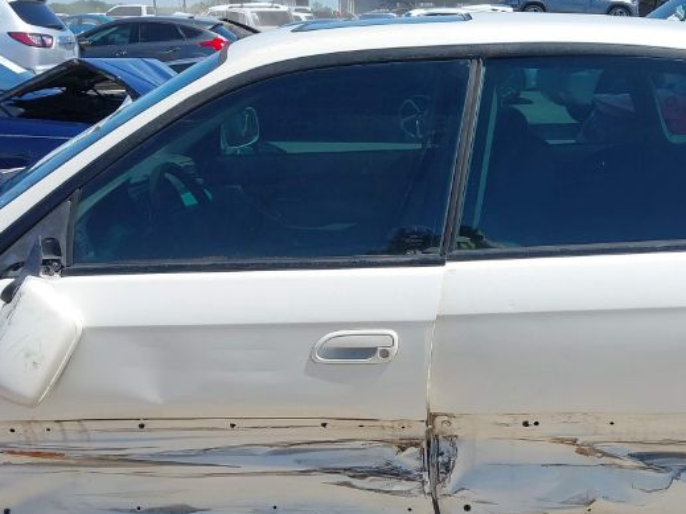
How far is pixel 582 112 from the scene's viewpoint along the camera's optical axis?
2.65 m

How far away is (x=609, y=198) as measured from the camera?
236cm

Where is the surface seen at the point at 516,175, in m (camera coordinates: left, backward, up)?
(-0.46, -2.43, 0.22)

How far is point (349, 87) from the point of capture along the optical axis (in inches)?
98.3

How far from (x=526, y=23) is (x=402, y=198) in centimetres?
61

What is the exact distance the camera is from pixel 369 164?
260 centimetres

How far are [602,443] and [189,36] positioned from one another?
1708 cm

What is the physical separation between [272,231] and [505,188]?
0.63m

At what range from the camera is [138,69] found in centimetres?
594

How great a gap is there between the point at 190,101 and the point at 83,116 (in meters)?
3.34

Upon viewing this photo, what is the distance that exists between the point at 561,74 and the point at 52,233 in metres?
1.40

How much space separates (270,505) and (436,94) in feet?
3.88

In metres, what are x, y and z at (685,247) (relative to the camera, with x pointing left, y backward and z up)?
(-0.86, -2.25, 0.03)

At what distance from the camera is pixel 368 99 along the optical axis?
252 centimetres

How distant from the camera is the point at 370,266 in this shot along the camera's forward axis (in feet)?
7.64

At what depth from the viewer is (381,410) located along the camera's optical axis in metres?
2.29

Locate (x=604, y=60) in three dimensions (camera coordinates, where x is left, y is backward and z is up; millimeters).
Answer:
(-693, -2417, 522)

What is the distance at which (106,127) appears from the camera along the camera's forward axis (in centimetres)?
263
